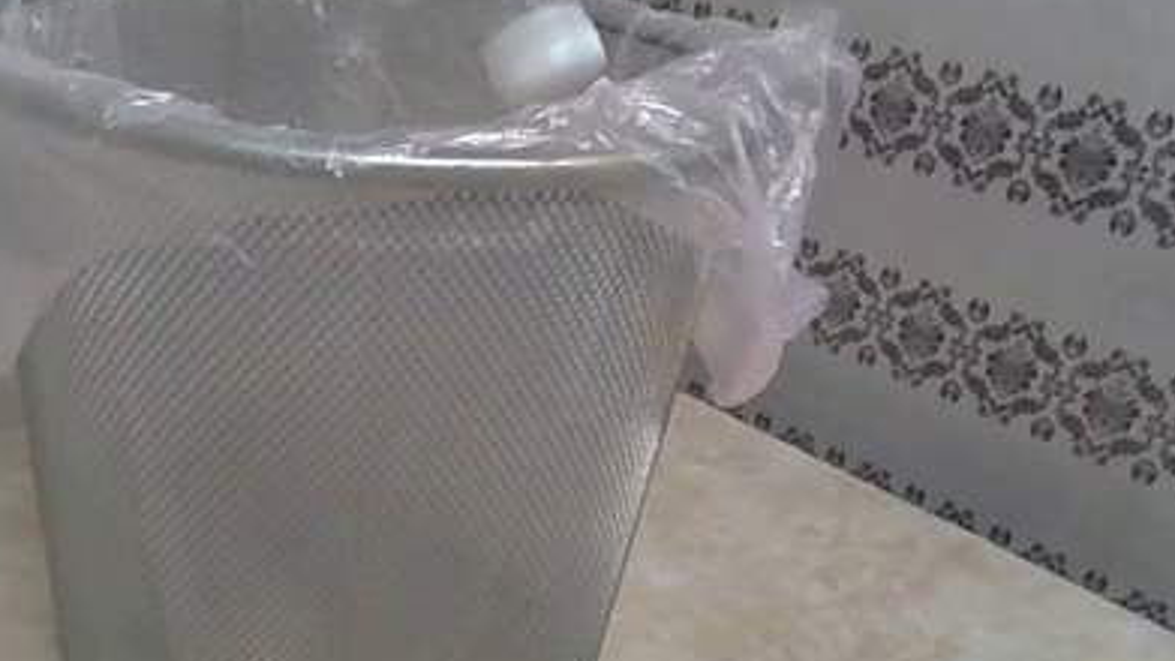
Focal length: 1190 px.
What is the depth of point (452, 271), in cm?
29.5
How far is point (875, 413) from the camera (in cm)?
79.3
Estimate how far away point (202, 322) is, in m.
0.304
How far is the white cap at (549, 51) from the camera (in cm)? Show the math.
True size ~ 3.3 cm
Edges: (489, 82), (597, 28)
Size in the image = sqrt((597 - 489)**2 + (82 - 28)**2) = 121 px
Distance = focal length * true size / size in the image = 1190 * 3.3 / 121 = 32.5 cm
